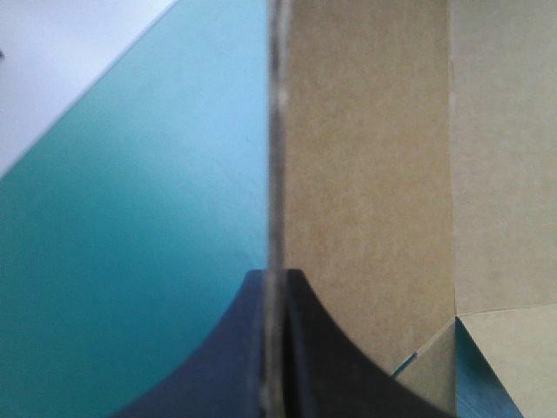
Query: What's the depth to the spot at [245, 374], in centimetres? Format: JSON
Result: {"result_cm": 7.0}
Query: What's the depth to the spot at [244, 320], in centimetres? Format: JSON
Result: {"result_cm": 8.8}
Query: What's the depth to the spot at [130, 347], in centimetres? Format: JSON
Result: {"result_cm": 35.8}
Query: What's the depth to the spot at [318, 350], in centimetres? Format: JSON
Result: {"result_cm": 7.7}
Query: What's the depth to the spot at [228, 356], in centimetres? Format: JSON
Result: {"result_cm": 7.5}
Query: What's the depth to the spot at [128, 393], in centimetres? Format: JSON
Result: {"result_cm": 34.7}
